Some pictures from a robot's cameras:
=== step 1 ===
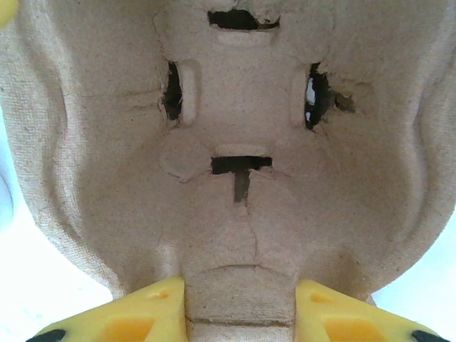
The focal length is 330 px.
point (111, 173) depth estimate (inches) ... 3.6
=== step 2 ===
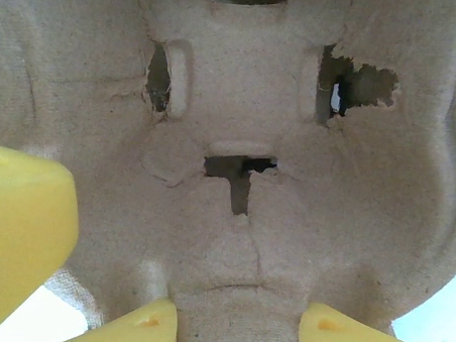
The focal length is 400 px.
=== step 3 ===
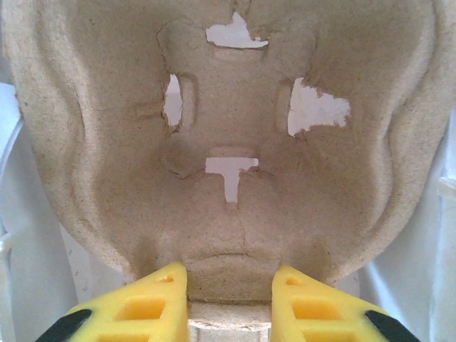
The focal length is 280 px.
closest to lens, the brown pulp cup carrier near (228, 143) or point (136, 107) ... point (136, 107)
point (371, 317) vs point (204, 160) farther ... point (204, 160)
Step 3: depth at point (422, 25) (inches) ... 2.4
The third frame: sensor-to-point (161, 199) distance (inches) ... 3.9
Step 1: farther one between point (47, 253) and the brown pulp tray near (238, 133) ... point (47, 253)
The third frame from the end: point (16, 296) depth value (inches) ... 8.8
